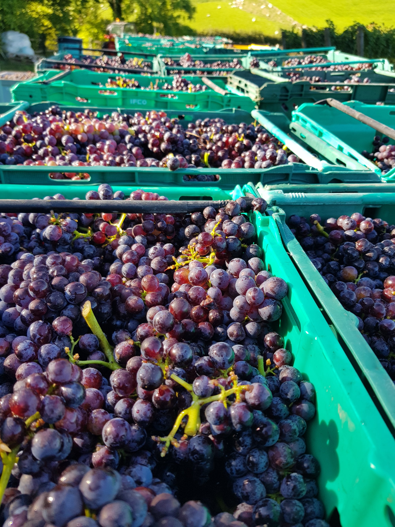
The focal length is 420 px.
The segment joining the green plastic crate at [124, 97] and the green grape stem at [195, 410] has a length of 770 millimeters.
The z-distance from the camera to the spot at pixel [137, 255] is 427 millimeters.
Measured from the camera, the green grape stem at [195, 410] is 316 millimeters away.
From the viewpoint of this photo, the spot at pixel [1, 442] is 289 millimeters away.
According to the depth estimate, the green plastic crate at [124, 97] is 904 millimeters from the camera.
